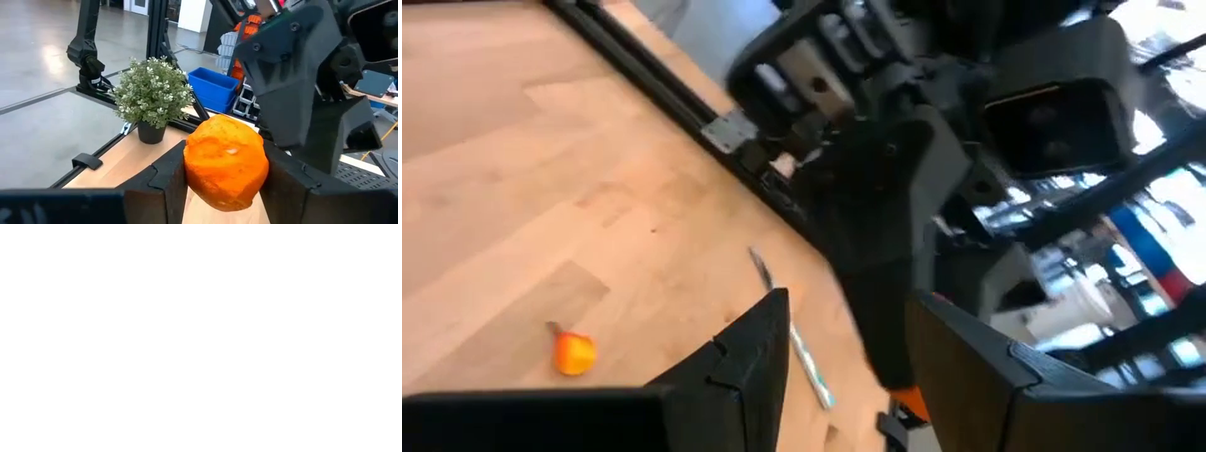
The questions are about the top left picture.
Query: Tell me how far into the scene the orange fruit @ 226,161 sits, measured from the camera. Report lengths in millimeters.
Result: Roughly 80 millimeters from the viewpoint.
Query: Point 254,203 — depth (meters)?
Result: It's 0.434 meters away.
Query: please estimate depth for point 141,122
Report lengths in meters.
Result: Looks like 0.502 meters.
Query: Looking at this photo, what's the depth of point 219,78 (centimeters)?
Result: 254.8 centimeters.
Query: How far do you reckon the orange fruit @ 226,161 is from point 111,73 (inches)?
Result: 121.7 inches or so.
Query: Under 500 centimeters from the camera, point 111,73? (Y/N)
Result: Y.
